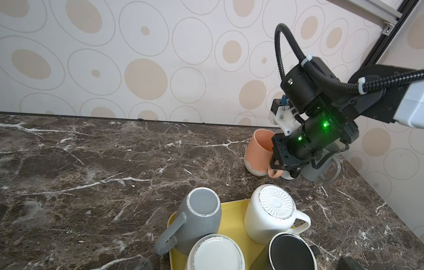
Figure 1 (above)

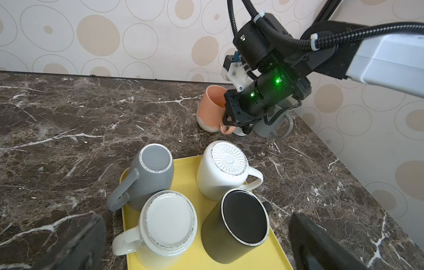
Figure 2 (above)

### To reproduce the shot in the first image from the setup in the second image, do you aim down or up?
up

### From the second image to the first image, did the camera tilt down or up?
up

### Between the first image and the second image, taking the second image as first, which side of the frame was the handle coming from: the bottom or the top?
the top

